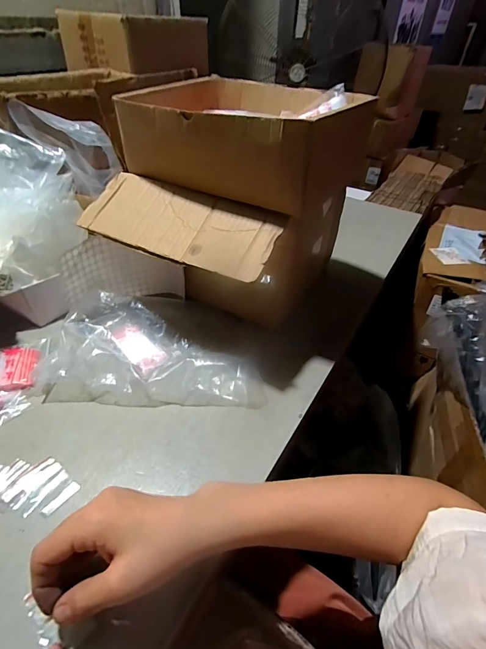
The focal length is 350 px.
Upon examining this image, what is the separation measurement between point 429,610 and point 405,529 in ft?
0.283

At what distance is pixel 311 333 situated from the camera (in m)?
0.582

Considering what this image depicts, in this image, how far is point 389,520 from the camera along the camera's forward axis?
0.298 metres

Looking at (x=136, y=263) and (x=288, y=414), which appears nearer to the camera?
(x=288, y=414)

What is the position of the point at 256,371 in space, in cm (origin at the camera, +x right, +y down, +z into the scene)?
(1.8, 6.5, 48.1)

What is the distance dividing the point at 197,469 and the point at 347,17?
6.915 feet

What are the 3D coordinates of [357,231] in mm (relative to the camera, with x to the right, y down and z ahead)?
(238, -193, 727)

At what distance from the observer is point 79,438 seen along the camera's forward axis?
0.406 meters

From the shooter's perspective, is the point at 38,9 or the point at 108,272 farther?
the point at 38,9

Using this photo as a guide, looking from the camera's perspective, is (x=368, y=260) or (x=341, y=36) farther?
(x=341, y=36)

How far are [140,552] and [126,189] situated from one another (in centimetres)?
44.7

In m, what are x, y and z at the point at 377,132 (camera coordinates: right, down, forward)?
(0.716, -1.023, 1.868)

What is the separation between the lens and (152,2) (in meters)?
1.030

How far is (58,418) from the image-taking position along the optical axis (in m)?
0.427

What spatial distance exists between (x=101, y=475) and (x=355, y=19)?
219.4cm

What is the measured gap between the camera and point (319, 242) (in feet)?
1.789

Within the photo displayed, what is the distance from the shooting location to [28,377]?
45.3 cm

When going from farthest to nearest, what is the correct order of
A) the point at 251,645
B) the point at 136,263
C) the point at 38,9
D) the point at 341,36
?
the point at 341,36 > the point at 38,9 > the point at 136,263 > the point at 251,645

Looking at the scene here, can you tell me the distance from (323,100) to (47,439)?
58.1 centimetres

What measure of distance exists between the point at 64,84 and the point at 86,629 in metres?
0.945

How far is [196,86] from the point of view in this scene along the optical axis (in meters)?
0.556

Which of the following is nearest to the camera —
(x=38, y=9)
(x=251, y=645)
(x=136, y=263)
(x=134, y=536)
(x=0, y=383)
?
(x=134, y=536)

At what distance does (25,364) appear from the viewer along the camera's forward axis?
46.7 centimetres
